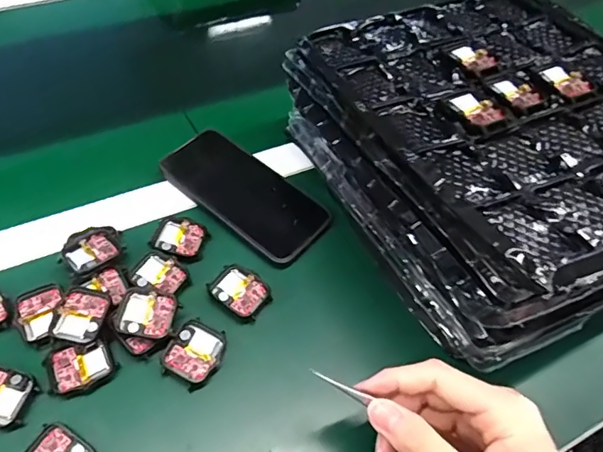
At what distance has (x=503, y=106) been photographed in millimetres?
380

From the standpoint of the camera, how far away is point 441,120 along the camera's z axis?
37.7cm

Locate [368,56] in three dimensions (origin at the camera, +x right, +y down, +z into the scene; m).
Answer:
(0.056, -0.148, 0.417)

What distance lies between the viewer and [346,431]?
0.341 metres

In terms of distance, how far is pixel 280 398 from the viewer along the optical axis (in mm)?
353

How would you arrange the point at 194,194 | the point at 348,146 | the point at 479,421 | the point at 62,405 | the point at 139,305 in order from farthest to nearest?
the point at 194,194, the point at 348,146, the point at 139,305, the point at 62,405, the point at 479,421

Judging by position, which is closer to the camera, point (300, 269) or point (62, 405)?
point (62, 405)

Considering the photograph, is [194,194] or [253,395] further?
[194,194]

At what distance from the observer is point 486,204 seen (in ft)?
1.049

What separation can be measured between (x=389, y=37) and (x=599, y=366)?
31.0 centimetres

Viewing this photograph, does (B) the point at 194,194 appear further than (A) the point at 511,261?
Yes

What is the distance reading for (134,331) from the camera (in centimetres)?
34.6

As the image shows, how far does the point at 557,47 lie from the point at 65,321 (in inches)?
18.67

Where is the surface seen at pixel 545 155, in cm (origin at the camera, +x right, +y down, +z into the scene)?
(17.2, -5.2, 36.5)

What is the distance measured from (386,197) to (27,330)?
0.943ft

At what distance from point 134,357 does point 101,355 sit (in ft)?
0.076

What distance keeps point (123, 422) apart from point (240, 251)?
158 millimetres

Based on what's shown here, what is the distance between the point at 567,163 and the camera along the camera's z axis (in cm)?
35.7

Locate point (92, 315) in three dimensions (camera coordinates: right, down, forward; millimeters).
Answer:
(-157, 67, 346)

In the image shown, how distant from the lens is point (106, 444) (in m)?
0.314

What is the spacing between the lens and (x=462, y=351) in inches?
15.07

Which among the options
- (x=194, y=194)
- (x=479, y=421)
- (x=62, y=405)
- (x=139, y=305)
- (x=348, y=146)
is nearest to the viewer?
(x=479, y=421)

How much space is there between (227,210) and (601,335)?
31.1 centimetres
